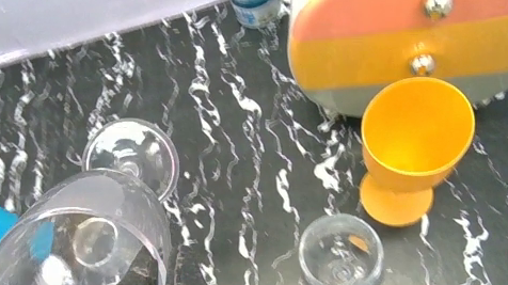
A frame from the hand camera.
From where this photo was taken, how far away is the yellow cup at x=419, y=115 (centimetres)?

38.6

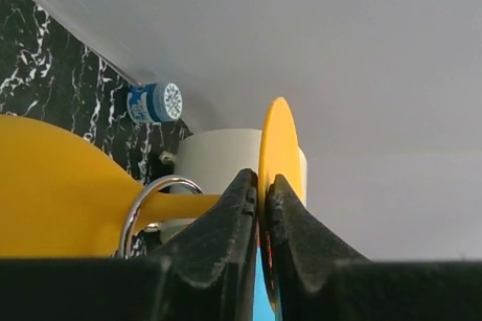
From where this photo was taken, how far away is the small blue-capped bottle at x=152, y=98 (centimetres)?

71.3

